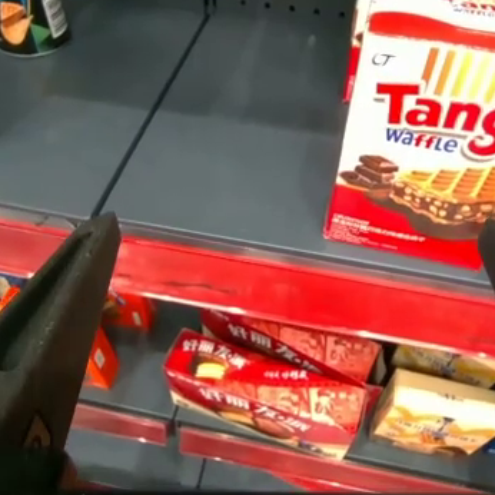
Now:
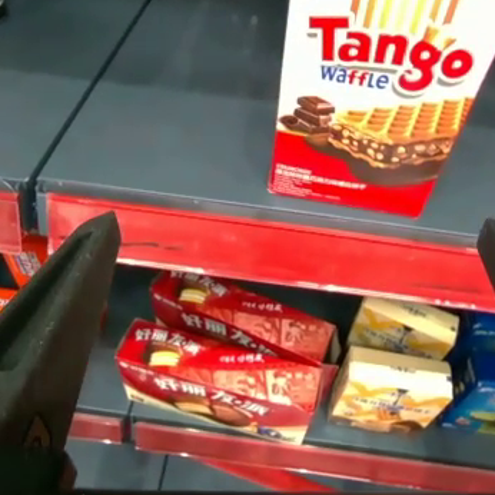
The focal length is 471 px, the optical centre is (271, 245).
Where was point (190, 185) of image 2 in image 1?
[246, 228]
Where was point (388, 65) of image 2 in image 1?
[458, 130]
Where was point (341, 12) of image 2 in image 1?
[411, 80]
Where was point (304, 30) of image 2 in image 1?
[370, 95]
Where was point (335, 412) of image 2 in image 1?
[377, 432]
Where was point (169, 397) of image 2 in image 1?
[213, 406]
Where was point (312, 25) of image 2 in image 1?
[380, 90]
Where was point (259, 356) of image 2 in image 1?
[303, 373]
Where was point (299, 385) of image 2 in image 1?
[342, 405]
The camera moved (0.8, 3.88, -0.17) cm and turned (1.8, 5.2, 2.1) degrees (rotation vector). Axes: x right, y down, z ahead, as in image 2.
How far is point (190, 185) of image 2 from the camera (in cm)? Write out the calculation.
In image 1: (246, 228)
Lens distortion: small
Without the rotation = (246, 228) rotated by (-1.8, -5.2, -2.1) degrees = (202, 244)
Disparity in y = 244 − 185 = 59 px
Pixels from centre = 244 − 245 = -1 px
Depth = (focal length × move down − pixels from centre × move ahead) / disparity = (471 × 3.88 − (-1) × (-0.17)) / 59 = (1827.48 − 0.17) / 59 = 1827.31 / 59 = 31.0 cm
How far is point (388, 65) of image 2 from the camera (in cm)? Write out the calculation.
In image 1: (458, 130)
Lens distortion: small
Without the rotation = (458, 130) rotated by (-1.8, -5.2, -2.1) degrees = (405, 143)
Disparity in y = 143 − 65 = 78 px
Pixels from centre = 143 − 245 = -102 px
Depth = (focal length × move down − pixels from centre × move ahead) / disparity = (471 × 3.88 − (-102) × (-0.17)) / 78 = (1827.48 − 17.34) / 78 = 1810.14 / 78 = 23.2 cm
